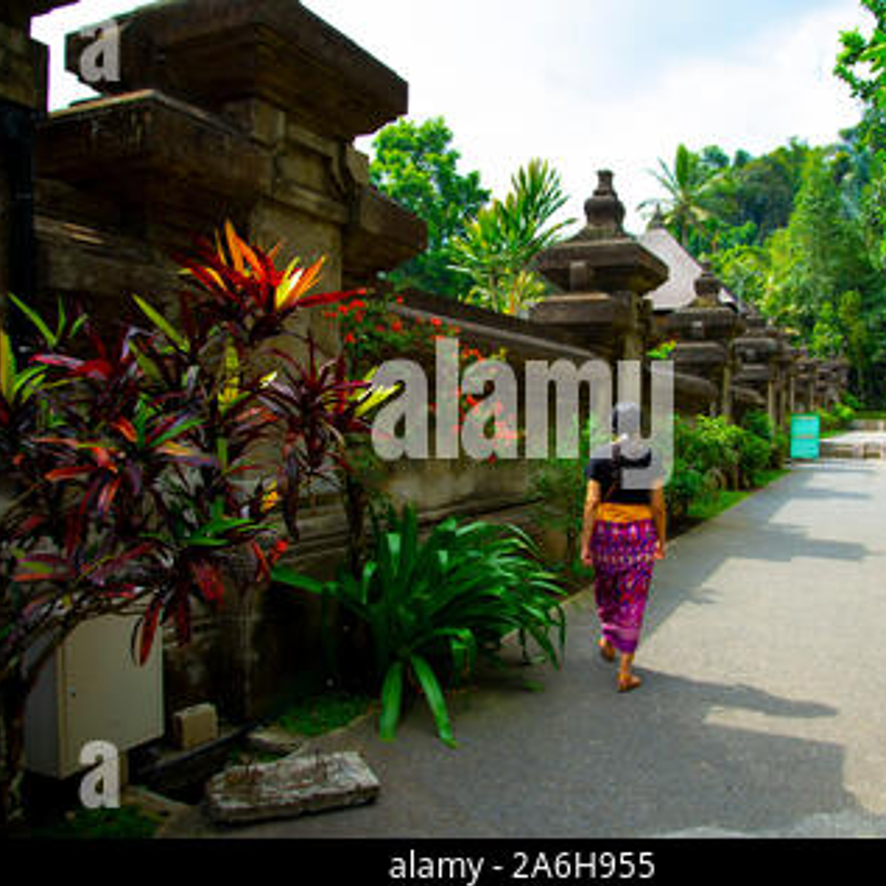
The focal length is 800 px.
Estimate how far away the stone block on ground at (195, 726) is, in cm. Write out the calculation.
Edge pixels: (195, 704), (195, 748)
True size ≈ 18.7 cm
Size in the image = 748 − 704 = 44 px
Depth = focal length × true size / size in the image = 800 × 18.7 / 44 = 340.0 cm
